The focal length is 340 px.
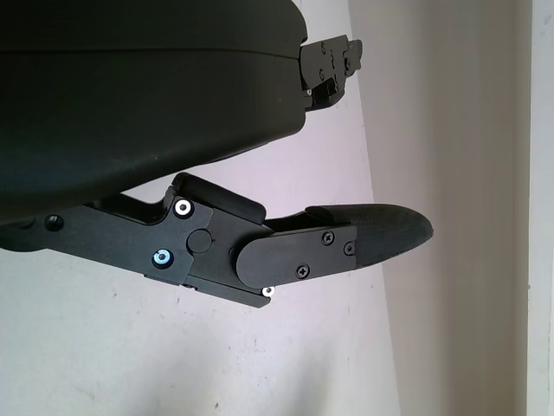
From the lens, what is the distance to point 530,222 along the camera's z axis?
0.963 ft

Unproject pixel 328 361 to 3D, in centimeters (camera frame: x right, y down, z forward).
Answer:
(4.2, 12.7, 27.4)

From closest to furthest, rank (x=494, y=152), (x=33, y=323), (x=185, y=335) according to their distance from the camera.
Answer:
1. (x=33, y=323)
2. (x=185, y=335)
3. (x=494, y=152)

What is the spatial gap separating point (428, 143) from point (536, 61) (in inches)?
3.96

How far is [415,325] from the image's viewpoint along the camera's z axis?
1.277 ft

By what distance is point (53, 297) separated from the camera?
0.125 m

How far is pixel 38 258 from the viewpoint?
122 mm

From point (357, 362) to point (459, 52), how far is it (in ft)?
0.961

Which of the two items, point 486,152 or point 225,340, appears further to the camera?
point 486,152

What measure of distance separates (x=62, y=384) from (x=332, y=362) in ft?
0.681

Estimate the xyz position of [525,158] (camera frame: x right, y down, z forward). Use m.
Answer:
(0.209, -0.039, 0.282)

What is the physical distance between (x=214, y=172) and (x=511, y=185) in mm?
266

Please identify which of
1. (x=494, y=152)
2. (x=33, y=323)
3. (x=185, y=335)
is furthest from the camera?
(x=494, y=152)

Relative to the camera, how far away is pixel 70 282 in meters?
0.130

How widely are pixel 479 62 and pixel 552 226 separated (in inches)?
5.94

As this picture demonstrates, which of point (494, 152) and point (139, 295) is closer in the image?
point (139, 295)

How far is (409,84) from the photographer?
0.322 metres

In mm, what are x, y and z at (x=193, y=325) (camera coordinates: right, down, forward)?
(-43, 62, 174)

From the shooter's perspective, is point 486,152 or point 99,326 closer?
point 99,326

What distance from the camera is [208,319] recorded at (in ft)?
0.594

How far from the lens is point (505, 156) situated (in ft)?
0.964

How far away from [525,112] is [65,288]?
0.335 meters

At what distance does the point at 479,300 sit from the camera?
348mm
